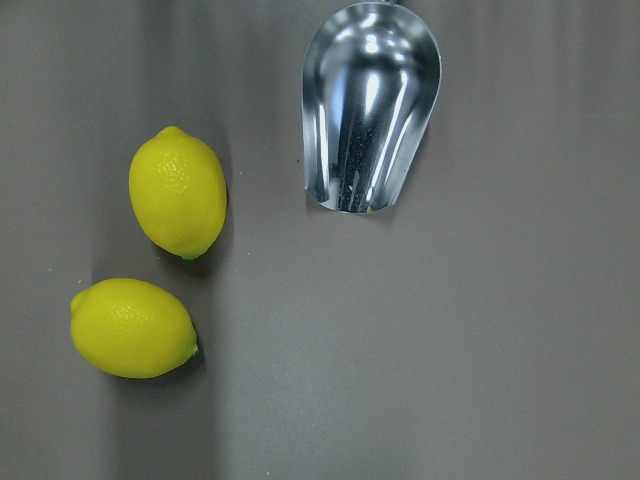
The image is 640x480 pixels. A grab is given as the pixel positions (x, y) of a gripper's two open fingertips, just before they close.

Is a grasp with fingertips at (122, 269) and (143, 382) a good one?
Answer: Yes

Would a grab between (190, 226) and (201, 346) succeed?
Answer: No

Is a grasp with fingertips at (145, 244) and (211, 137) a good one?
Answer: Yes

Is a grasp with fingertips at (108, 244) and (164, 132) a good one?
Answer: No

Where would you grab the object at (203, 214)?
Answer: [[121, 186], [241, 201]]

